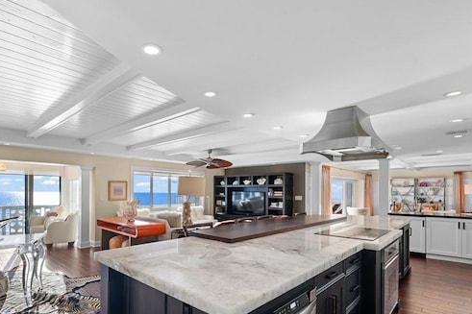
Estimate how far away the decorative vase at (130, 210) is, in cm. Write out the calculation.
Endpoints: (131, 200), (131, 222)
Physical span ≈ 38.0 cm
Span in the image = 222 - 200 = 22 px
Focal length ≈ 260 px
Distance = focal length * physical span / span in the image = 260 * 38.0 / 22 = 449.1 cm
